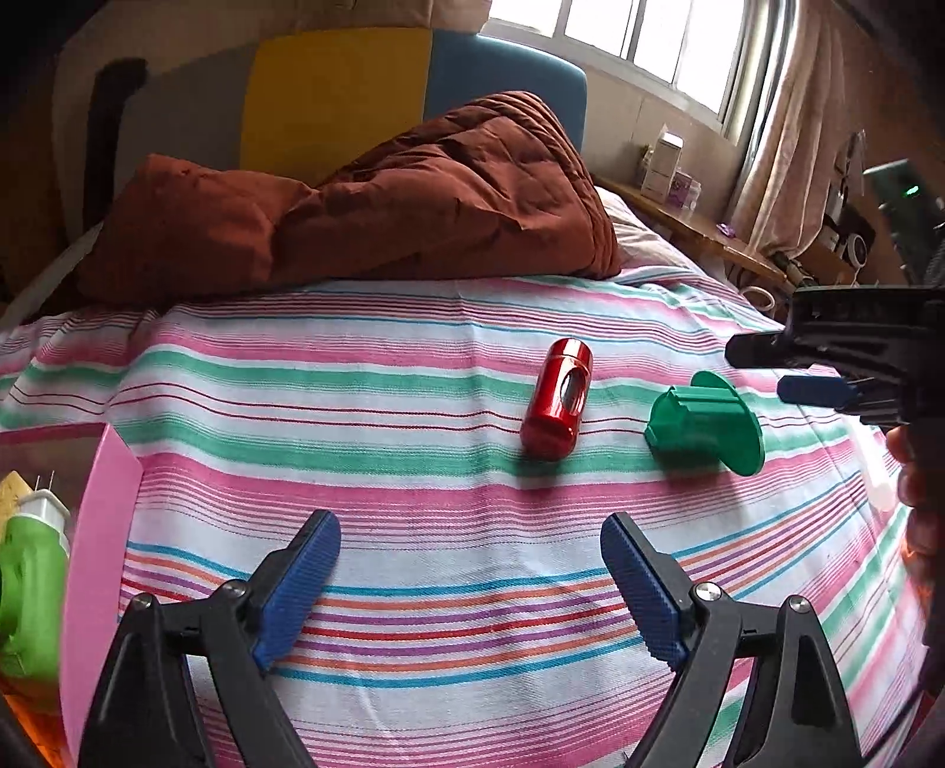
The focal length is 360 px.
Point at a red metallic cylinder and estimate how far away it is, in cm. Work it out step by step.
Position in the image: (559, 398)
Edges: (533, 393), (584, 406)
Size in the image = √((584 − 533)² + (406 − 393)²) = 53 px
Physical size ≈ 2.4 cm
Depth = focal length × physical size ÷ size in the image = 360 × 2.4 ÷ 53 = 16.3 cm
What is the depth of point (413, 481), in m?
0.136
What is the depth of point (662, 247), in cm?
40.2
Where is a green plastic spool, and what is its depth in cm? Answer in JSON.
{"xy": [703, 425], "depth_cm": 15.6}
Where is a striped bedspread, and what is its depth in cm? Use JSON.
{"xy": [384, 377], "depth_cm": 17.1}
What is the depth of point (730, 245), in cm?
67.3
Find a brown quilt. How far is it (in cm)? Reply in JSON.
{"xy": [384, 194], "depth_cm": 20.1}
